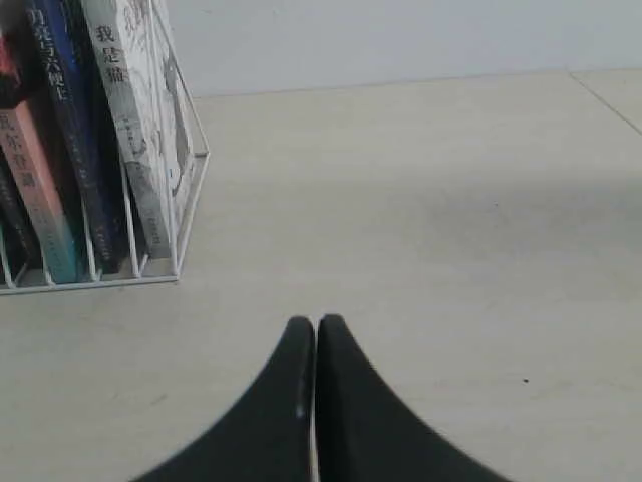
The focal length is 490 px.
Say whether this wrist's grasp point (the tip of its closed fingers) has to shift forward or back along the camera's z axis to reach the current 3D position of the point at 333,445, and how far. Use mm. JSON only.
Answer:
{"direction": "back", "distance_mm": 43}

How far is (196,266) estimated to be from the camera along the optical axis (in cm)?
39.0

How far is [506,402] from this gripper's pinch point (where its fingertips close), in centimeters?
21.2

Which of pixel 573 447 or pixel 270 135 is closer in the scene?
pixel 573 447

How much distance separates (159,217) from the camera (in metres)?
0.365

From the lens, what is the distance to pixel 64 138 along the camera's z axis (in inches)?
13.03

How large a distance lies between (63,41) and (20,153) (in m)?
0.074

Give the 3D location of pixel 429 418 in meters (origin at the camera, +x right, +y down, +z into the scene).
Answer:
(0.062, 0.112, 0.281)

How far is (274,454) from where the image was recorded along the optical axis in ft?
0.211

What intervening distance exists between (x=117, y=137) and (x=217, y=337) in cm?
14.8

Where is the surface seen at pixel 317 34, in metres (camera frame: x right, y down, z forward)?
(-0.002, -0.229, 0.615)

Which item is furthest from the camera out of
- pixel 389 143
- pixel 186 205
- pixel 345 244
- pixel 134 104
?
pixel 389 143

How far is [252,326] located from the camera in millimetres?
339

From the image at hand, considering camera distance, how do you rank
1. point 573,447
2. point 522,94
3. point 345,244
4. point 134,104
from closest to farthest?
point 573,447 < point 134,104 < point 345,244 < point 522,94

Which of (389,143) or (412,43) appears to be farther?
(412,43)

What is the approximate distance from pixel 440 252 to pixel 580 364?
0.123 meters

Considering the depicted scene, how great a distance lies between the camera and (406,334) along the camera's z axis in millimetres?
328

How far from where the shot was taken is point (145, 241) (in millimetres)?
377

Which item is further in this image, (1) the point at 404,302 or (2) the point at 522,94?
(2) the point at 522,94

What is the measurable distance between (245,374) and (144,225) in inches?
5.31

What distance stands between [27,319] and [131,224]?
0.318 feet

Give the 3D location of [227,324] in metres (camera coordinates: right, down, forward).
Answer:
(-0.064, 0.073, 0.342)

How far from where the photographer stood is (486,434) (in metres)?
0.273

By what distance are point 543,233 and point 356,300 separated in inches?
6.60

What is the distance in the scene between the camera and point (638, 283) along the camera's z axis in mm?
355

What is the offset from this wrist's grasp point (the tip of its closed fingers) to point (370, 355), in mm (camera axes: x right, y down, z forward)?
(33, 55, 196)

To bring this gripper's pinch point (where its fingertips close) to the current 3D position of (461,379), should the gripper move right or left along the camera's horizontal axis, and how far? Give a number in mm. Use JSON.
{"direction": "right", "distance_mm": 87}
